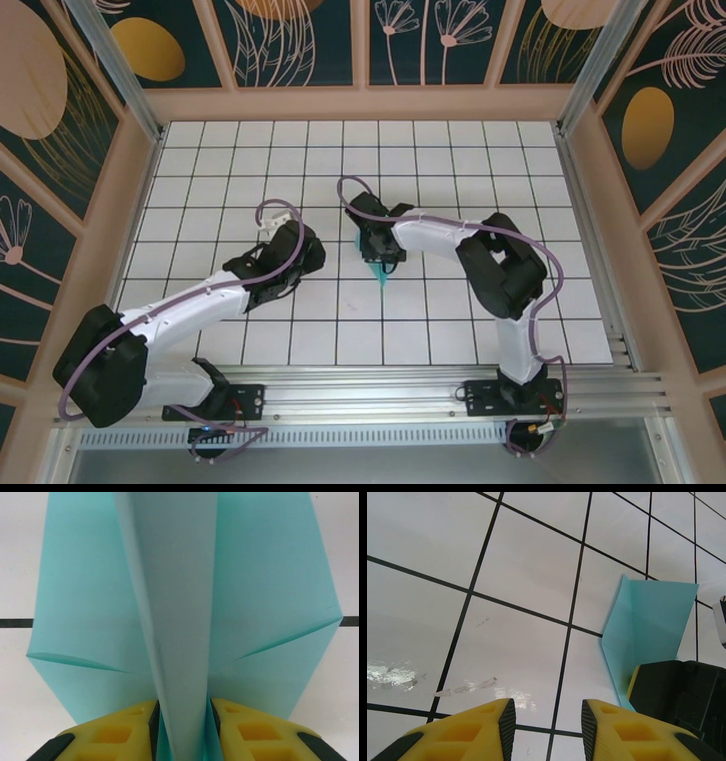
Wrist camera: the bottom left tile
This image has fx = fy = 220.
Which is the closer of the two, pixel (x=235, y=731) or pixel (x=310, y=681)? Answer: The nearer one is pixel (x=235, y=731).
Taking 150 mm as the threshold, is the paper plane @ (x=179, y=604) beyond it from the camera? Yes or no? Answer: No.
Could you tell me how far apart pixel (x=48, y=670) and the paper plane @ (x=179, y=604) really are? No need to be exact. Answer: They're about 65 mm apart.
